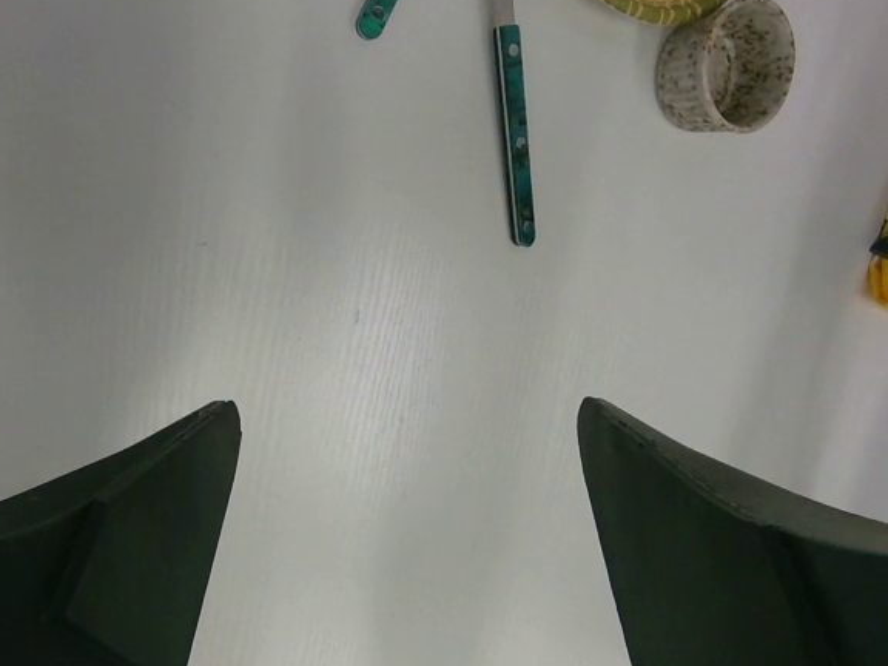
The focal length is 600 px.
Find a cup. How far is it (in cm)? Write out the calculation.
Position in the image: (725, 63)
Opposite edges: (659, 63), (793, 63)
Apparent span = 793 - 659 = 134 px
Physical span ~ 7.8 cm
Distance = focal length * physical span / apparent span = 600 * 7.8 / 134 = 34.9 cm
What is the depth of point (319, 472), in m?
0.332
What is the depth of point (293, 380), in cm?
31.3
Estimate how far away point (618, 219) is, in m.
0.369
